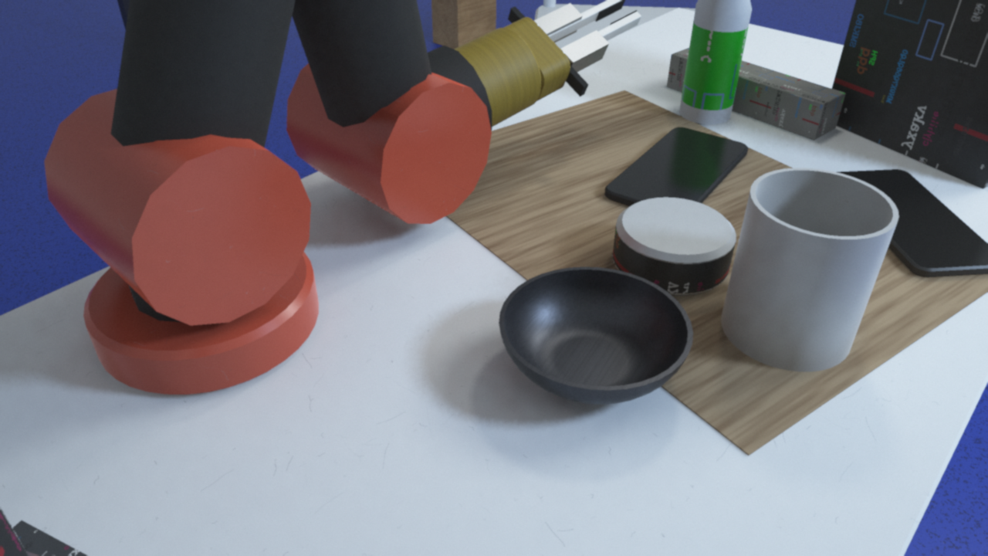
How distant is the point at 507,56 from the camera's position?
605 mm

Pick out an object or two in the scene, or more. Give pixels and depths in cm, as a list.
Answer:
- mug (804, 273): 43.9 cm
- phone (678, 168): 67.7 cm

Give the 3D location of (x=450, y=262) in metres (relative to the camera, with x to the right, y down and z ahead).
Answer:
(-0.033, -0.011, 0.575)

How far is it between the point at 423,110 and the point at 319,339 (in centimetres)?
17.1

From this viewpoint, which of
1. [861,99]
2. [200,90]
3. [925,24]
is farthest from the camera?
[861,99]

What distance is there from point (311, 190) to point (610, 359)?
1.046 feet

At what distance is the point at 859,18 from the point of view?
0.715 meters

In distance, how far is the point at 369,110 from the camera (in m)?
0.526

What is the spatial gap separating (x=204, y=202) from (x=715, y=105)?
52.8 centimetres

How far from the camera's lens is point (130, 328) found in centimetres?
45.7

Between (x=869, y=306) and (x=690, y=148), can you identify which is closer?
(x=869, y=306)

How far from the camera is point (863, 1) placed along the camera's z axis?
706 mm

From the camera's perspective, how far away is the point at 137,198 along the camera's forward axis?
0.389 meters

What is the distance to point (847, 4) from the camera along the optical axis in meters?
3.348

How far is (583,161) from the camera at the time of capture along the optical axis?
0.704m

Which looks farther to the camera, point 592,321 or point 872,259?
point 592,321

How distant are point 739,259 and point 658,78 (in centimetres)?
44.9

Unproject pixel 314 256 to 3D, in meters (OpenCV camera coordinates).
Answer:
(-0.135, -0.016, 0.581)
